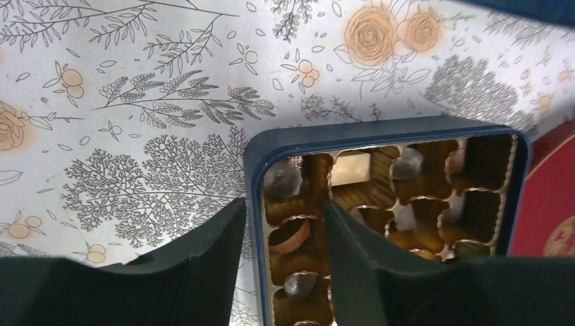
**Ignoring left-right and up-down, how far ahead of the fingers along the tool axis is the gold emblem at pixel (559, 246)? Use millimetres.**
~52 millimetres

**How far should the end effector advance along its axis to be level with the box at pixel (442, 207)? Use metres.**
~0.027 metres

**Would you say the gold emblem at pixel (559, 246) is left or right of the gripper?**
right

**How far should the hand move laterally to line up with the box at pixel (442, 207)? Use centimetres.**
right 11.0 centimetres

